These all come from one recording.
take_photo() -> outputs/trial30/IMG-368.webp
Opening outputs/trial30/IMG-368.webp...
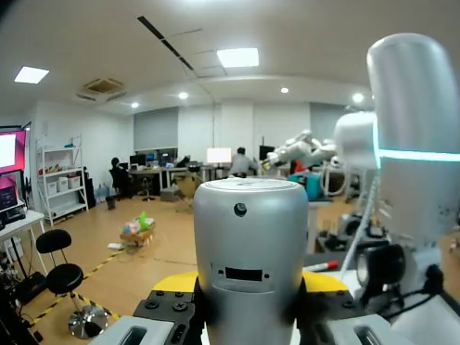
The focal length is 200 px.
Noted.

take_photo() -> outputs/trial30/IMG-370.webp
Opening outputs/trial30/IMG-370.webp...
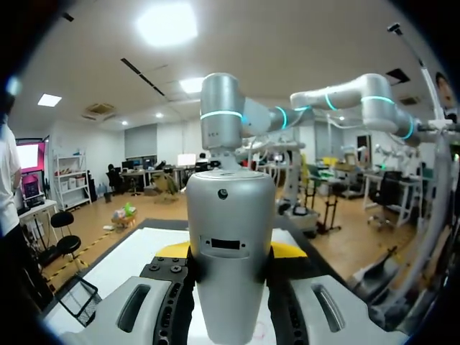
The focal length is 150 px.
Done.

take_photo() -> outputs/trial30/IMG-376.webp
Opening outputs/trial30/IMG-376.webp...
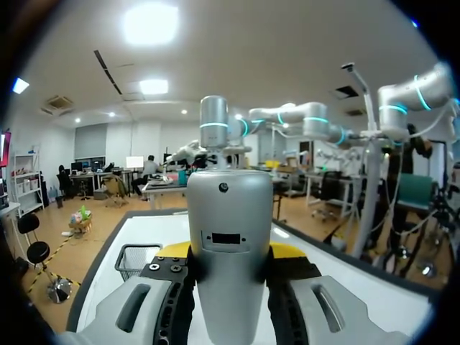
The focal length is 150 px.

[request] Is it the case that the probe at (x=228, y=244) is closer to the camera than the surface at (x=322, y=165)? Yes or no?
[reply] Yes
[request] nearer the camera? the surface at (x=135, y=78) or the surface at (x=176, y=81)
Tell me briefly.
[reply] The surface at (x=135, y=78), by the look of it.
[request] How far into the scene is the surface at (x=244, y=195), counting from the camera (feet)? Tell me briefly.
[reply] Looks like 0.2 feet.
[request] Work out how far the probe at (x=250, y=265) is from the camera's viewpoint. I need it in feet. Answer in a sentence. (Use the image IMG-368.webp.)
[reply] That's 0.2 feet.
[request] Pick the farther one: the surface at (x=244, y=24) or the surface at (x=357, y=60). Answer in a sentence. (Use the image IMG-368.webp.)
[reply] I think the surface at (x=357, y=60).
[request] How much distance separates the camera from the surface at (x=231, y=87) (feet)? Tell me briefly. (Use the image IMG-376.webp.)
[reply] 9.6 feet from the camera.
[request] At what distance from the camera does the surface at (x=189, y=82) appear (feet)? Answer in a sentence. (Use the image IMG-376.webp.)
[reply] It's 8.6 feet away.
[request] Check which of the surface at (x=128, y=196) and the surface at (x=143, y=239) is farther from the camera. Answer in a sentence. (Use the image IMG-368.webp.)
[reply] The farther one is the surface at (x=128, y=196).
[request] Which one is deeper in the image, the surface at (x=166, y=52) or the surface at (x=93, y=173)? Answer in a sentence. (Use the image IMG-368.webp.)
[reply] The surface at (x=93, y=173) is more distant.
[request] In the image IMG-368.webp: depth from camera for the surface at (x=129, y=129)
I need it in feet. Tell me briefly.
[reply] Looks like 17.5 feet.
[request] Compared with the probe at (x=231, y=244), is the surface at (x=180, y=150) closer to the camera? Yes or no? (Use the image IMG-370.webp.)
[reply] No
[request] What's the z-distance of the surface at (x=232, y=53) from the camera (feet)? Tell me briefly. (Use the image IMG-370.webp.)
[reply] 5.7 feet.
